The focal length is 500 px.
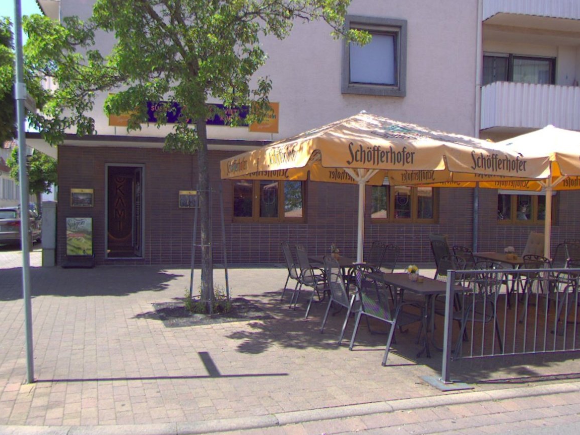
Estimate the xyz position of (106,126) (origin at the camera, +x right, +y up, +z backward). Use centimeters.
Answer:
(-433, 205, -1127)

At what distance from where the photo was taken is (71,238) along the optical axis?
35.3 ft

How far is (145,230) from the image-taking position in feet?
38.0

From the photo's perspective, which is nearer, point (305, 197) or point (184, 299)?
point (184, 299)

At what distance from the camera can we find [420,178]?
311 inches

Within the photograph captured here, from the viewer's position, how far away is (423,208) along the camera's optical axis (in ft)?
47.5

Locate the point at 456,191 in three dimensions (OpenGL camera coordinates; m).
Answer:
(4.48, 0.67, -14.02)

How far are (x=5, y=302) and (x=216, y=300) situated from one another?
3.12 meters

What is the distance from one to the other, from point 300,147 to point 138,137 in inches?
270

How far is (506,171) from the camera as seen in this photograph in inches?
226

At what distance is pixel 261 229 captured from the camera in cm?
1244

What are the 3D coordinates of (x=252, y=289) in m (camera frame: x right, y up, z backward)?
(-0.65, -1.19, -8.54)

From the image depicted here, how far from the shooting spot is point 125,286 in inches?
332

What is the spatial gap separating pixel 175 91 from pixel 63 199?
6.59m

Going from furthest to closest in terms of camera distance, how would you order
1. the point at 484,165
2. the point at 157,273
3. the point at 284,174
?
the point at 157,273, the point at 284,174, the point at 484,165

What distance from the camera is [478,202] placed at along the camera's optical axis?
562 inches

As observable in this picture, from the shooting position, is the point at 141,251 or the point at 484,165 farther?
the point at 141,251

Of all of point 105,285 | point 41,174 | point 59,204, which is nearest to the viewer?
point 105,285

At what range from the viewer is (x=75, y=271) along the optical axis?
9.71 meters

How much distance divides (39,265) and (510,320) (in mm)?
9239

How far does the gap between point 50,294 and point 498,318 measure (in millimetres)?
6679

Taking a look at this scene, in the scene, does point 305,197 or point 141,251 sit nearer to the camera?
point 141,251

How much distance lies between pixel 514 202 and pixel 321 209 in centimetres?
585
